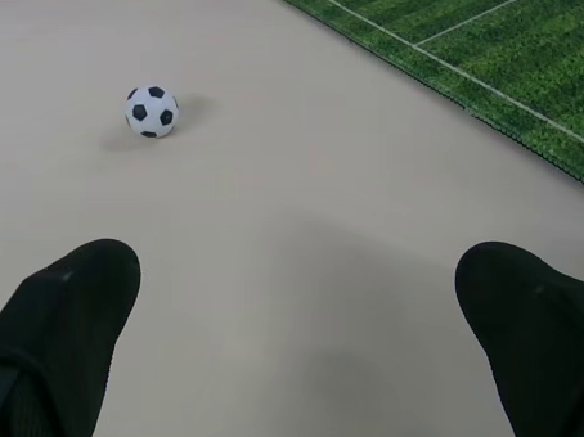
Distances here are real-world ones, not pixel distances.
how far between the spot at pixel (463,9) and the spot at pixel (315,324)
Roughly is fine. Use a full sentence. The distance separating the spot at pixel (463,9) and the spot at pixel (315,324) is roughly 20 cm.
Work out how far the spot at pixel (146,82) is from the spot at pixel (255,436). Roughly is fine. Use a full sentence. The distance separating the spot at pixel (146,82) and the spot at pixel (255,436) is roughly 22 cm.
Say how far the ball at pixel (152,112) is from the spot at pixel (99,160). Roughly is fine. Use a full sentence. From the ball at pixel (152,112) to the spot at pixel (99,160) it is 3 cm.
